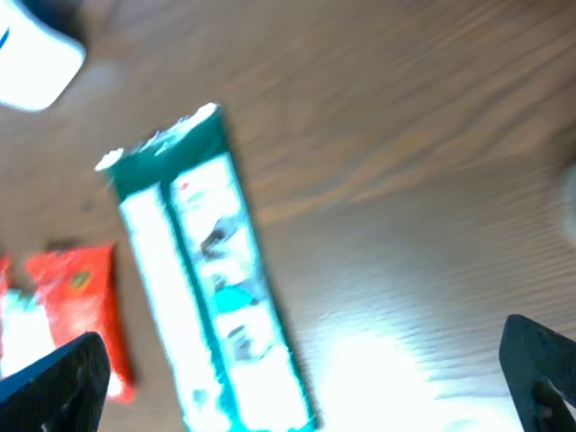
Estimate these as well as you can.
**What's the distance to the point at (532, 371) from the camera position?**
8.2 centimeters

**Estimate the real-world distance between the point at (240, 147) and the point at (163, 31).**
13.7 centimeters

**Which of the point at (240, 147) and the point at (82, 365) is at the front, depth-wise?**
The point at (82, 365)

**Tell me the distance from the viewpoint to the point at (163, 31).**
36.5 centimeters

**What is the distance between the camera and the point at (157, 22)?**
36.6 centimeters

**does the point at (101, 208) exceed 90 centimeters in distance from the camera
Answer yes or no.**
No

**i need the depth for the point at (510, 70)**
25.8 centimeters

